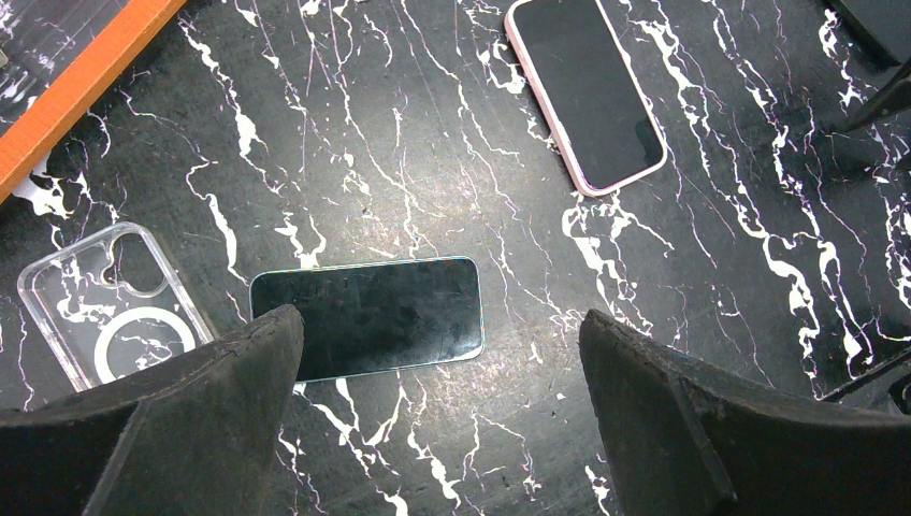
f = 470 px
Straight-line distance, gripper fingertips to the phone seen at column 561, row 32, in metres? Approximately 0.274 metres.
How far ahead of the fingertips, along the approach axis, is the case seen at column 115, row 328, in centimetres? Approximately 6.5 centimetres.
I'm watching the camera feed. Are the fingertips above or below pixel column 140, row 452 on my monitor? Above.
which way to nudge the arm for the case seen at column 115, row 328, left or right Left.
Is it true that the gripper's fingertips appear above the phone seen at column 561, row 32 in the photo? No.
